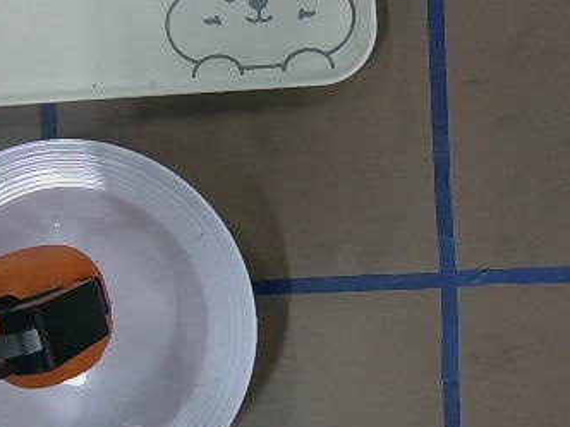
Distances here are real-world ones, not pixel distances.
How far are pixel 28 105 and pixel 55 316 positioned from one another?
209mm

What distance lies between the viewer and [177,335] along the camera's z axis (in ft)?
1.650

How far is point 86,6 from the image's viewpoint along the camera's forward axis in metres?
0.505

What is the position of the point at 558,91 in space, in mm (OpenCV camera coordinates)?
(166, -74, 474)

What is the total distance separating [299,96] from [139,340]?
18.3cm

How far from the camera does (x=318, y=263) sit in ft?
1.639

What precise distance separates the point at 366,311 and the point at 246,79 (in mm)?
162

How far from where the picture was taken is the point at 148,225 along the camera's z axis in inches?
19.19

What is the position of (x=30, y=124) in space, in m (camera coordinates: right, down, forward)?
(-0.161, -0.057, 0.517)

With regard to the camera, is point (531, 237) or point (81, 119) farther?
point (81, 119)

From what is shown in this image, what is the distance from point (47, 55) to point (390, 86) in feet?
0.706

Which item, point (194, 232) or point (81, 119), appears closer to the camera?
point (194, 232)

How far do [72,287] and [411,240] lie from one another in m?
0.211

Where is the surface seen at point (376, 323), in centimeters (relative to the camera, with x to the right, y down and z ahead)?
(5.7, 6.9, 49.7)

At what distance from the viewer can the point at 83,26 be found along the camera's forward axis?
0.506 metres

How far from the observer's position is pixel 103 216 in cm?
49.6

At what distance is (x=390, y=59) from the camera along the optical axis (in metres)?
0.486

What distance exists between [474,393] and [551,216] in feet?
0.393

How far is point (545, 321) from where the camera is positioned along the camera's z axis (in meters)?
0.484

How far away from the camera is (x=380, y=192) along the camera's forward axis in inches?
19.36
